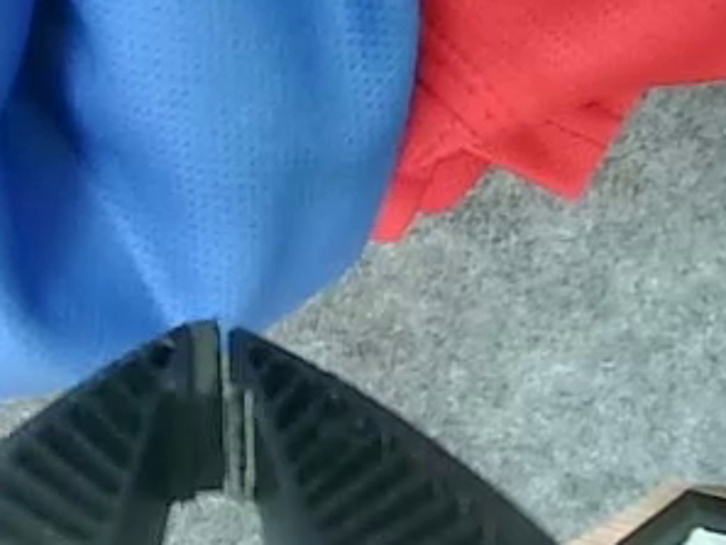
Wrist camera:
So how far away from us is point (556, 492) in this picture? Give it in metres. Number only.
0.237

Please report the distance between the lens and point (211, 252). Give it in metres. Number only.
0.146

How much distance separates the camera from point (671, 377)? Give it in metres. Number only.
0.228

